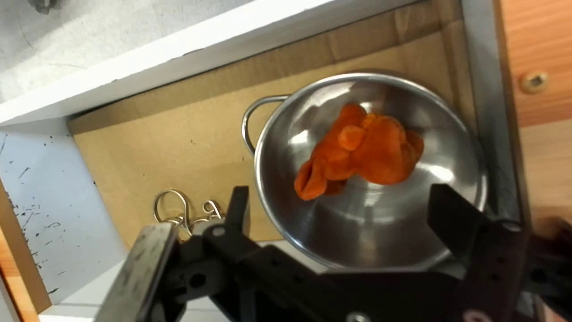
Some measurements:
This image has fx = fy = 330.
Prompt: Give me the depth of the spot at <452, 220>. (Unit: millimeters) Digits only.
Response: 143

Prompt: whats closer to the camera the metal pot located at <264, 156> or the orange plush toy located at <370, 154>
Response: orange plush toy

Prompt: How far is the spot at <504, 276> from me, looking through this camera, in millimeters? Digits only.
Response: 88

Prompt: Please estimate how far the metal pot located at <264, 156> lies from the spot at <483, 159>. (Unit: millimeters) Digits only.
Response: 121

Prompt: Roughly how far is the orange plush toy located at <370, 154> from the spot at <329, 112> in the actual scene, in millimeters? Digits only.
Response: 42

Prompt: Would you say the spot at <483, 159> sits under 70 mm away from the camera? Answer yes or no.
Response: No

